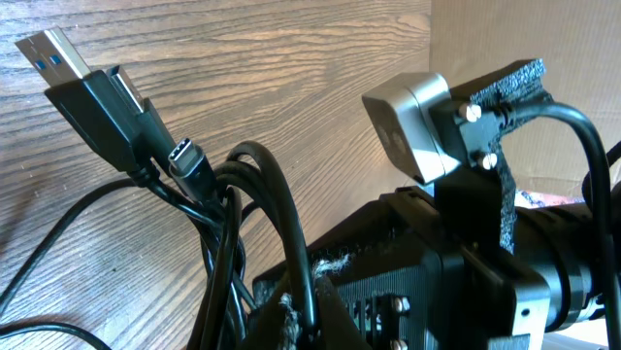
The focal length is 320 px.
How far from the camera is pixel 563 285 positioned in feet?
0.45

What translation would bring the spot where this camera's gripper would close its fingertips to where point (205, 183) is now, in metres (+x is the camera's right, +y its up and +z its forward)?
(-0.037, 0.031, 0.016)

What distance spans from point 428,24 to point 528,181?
0.48 meters

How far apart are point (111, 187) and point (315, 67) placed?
258 millimetres

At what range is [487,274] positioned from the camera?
0.11 m

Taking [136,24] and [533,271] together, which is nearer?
[533,271]

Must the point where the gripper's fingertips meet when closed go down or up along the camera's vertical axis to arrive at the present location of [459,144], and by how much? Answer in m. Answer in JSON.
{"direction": "up", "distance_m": 0.045}

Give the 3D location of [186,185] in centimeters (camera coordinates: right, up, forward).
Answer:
(-4.2, -0.3, 10.7)

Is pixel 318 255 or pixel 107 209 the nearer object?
pixel 318 255

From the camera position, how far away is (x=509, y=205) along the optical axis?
0.12 meters

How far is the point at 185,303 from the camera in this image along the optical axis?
25.9cm

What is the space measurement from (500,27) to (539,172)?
372 millimetres

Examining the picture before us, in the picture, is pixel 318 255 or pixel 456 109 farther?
pixel 318 255

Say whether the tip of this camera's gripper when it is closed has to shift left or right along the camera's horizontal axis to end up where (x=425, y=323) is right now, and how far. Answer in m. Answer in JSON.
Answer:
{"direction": "right", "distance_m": 0.047}

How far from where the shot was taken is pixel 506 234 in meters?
0.13

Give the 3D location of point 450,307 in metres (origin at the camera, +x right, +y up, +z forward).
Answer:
(0.055, -0.052, 0.124)

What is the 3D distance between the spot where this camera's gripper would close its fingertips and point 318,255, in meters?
0.06

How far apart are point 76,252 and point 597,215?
0.881 ft

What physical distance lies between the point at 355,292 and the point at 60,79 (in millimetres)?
117

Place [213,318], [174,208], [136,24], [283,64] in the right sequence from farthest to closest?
[283,64]
[174,208]
[136,24]
[213,318]

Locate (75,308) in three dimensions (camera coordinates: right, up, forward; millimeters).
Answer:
(-143, -80, 189)

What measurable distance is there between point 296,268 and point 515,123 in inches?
3.87

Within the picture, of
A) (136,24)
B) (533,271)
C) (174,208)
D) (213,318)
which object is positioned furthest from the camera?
(174,208)

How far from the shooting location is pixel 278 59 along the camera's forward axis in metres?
0.32

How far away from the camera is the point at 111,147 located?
9.5 cm

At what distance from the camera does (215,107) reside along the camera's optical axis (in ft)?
0.85

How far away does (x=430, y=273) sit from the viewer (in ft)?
0.39
